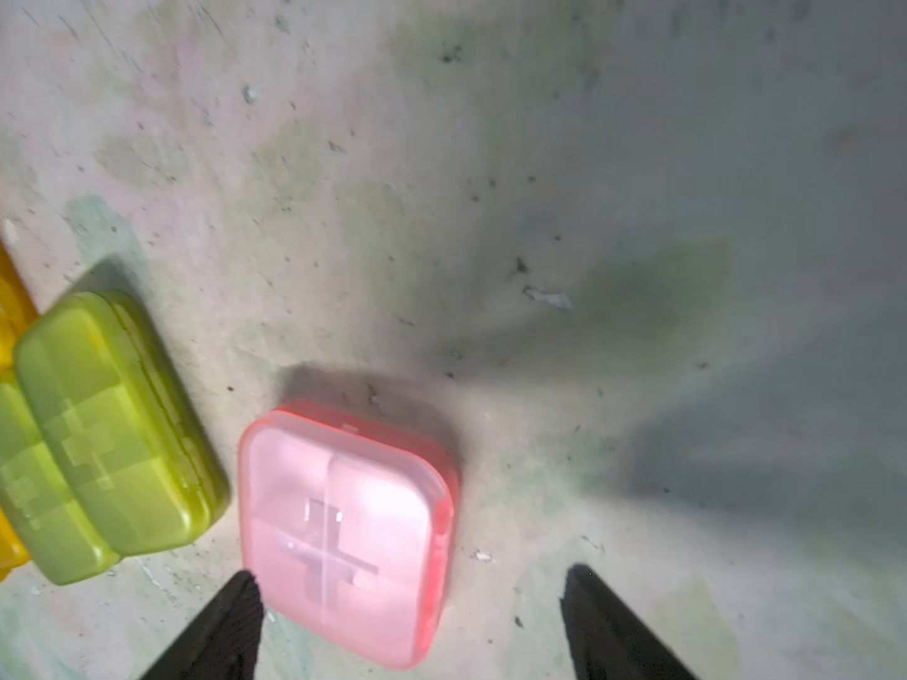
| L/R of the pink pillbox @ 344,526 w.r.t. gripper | left |
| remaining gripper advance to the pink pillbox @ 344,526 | 28 millimetres |
